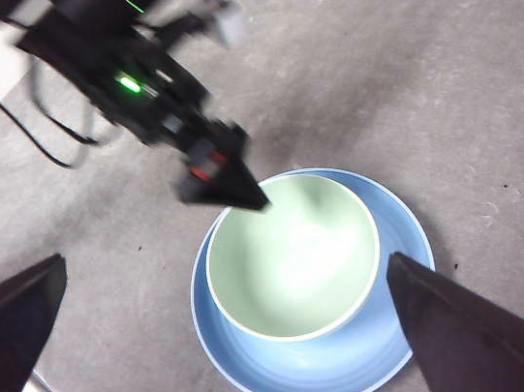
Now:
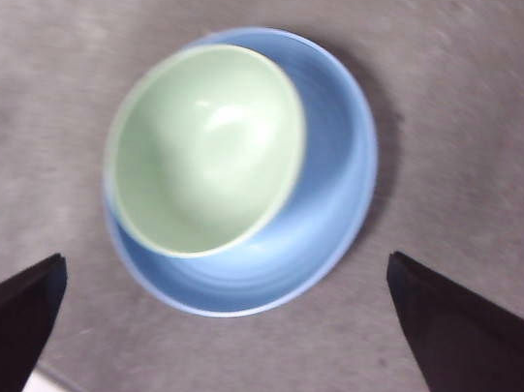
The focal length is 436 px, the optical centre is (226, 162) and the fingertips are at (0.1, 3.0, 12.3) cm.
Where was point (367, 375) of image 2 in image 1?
out of view
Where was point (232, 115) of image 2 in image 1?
[313, 234]
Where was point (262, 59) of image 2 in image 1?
[348, 191]
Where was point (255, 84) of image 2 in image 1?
[341, 213]
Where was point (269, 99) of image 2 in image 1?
[350, 228]
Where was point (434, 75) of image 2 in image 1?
[486, 237]
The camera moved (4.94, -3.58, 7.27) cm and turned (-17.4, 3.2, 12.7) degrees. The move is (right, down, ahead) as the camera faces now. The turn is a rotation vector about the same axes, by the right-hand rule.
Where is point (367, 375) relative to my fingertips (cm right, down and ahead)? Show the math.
In image 1: out of view, so can't triangulate
Depth ≈ 25.6 cm
Right of the camera = (x − centre x) × depth / focal length = (367 − 226) × 25.6 / 436 = 8.3 cm
Down from the camera = (y − centre y) × depth / focal length = (375 − 162) × 25.6 / 436 = 12.5 cm
From the fingertips = (right, down, depth) − fingertips = (8.3, 12.5, 25.6) − (0.1, 3.0, 12.3) = (8.2, 9.5, 13.3) cm
Between the fingers? no
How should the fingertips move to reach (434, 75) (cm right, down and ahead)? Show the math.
In image 1: (486, 237)
Lens distortion: small
Without the rotation = (486, 237) rotated by (17.4, -3.2, -12.7) degrees = (453, 49)
Shift in y = 49 − 75 = -26 px
Pixels from centre = 49 − 162 = -113 px
Depth = (focal length × move down − pixels from centre × move ahead) / shift = (436 × (-3.58) − (-113) × 7.27) / (-26) = (-1560.88 − (-821.51)) / (-26) = -739.37 / (-26) = 28.4 cm
Right of the camera ≈ 13.4 cm
Down from the camera ≈ -5.6 cm
From the fingertips = (right, down, depth) − fingertips = (13.4, -5.6, 28.4) − (0.1, 3.0, 12.3) = (13.3, -8.6, 16.1) cm
Between the fingers? no
